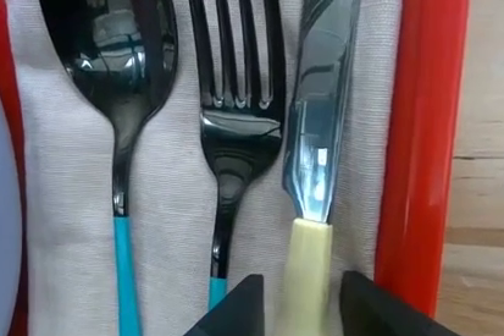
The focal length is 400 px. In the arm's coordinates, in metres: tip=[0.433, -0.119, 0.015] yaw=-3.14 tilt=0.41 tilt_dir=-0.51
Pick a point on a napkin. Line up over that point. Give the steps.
Napkin: at (61, 220)
Where the gripper would land: (302, 289)
Error right in the picture ~ -0.080 m
Error up in the picture ~ 0.015 m
Picture right, in the arm's axes = (cos(yaw), sin(yaw)) = (cos(-3.14), sin(-3.14)) = (-1.000, -0.002)
Picture up, in the arm's axes = (-sin(yaw), cos(yaw)) = (0.002, -1.000)
Move = error right * picture right + error up * picture up = -0.080 * (-1.000, -0.002) + 0.015 * (0.002, -1.000) = (0.080, -0.015) m
New position = tip + move = (0.433, -0.119) + (0.080, -0.015) = (0.513, -0.134) m
Distance to move = sqrt(0.080**2 + (-0.015)**2) = 0.081 m
Lined up before moving (within 0.02 m)? 0.081 >= 0.02, so no
